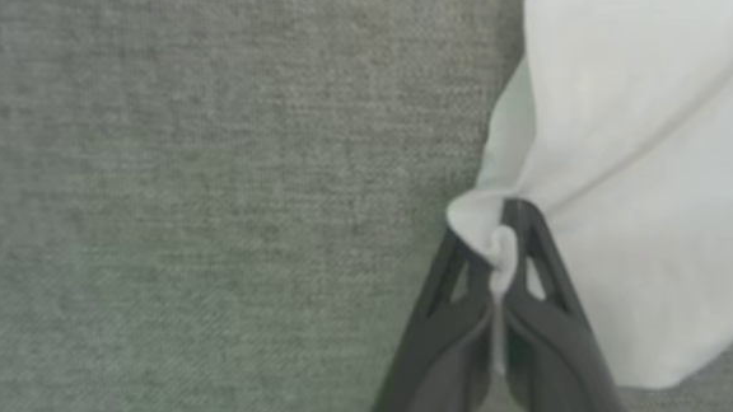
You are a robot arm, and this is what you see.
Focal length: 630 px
Straight-line distance, point <699, 337> to point <673, 27> in meters?
Around 0.055 m, point to point.
What's the length of the vector from point <122, 192> to point <684, 4> in meters?
0.093 m or so.
Point <714, 310> is how far from point <482, 165> in meters?
They're about 0.051 m apart.
Could you estimate how far point <714, 310> is from the camera in meters?
0.104 m.
Seen from the camera, which is farther off, point <699, 337> or point <533, 365>?
Point <699, 337> sits farther back.
Need depth of point <684, 4> from the camera. [meters]
Point <684, 4> sits about 0.093 m away.
Estimate the camera's range to point <673, 27>. [meters]
About 0.093 m.
